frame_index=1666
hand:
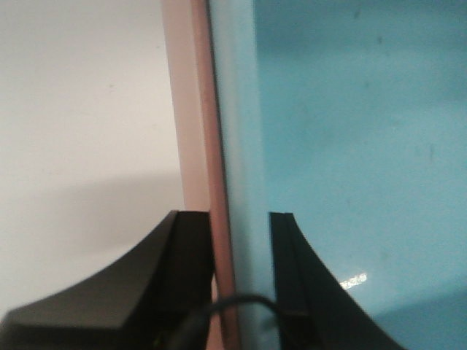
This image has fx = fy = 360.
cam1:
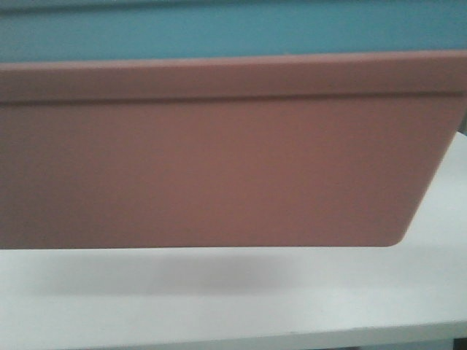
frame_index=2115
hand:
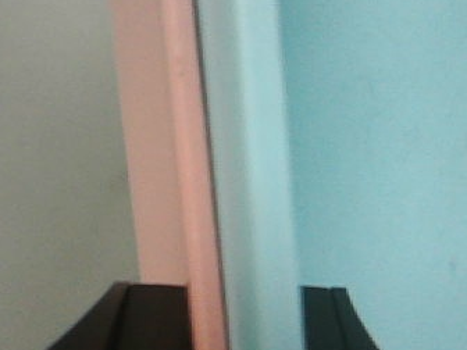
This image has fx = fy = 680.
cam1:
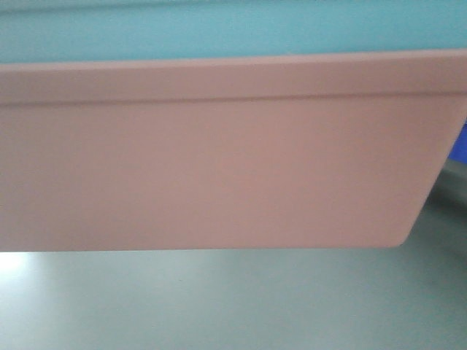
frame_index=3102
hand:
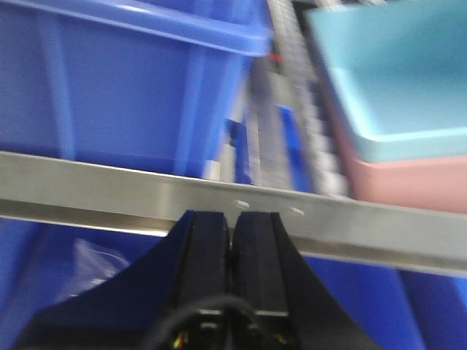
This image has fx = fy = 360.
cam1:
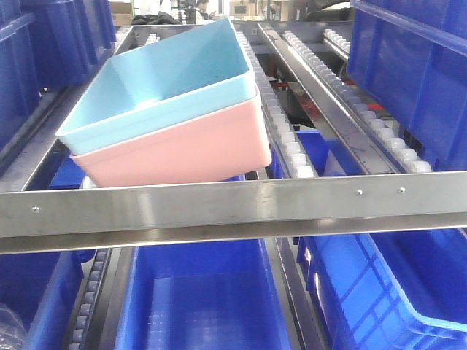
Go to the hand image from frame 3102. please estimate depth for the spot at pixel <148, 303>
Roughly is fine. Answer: I'd estimate 7 cm.
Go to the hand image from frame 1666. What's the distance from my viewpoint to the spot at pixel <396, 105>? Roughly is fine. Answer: 19 cm or so.
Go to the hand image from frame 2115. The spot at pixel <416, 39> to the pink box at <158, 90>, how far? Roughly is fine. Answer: approx 12 cm
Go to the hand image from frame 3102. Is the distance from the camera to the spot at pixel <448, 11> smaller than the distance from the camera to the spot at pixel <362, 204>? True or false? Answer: False
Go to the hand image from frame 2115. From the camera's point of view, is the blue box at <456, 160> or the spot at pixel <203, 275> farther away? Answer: The blue box at <456, 160> is deeper.
